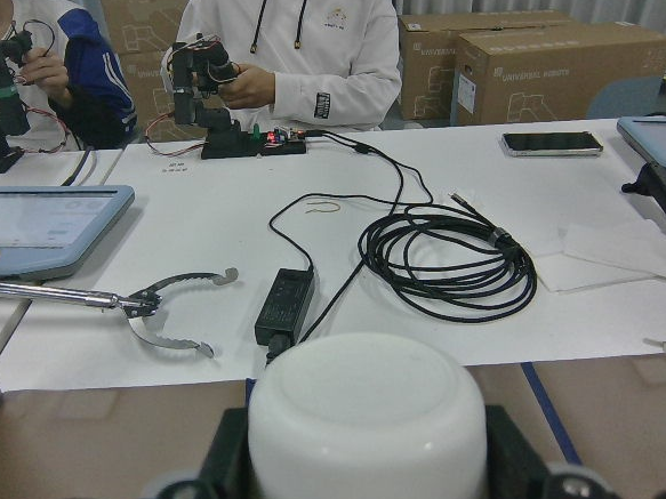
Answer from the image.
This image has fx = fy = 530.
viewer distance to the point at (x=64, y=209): 78.7 centimetres
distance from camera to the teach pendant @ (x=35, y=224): 75.7 centimetres
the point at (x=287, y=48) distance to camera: 125.2 centimetres
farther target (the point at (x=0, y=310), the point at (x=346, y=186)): The point at (x=346, y=186)
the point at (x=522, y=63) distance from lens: 239.4 centimetres
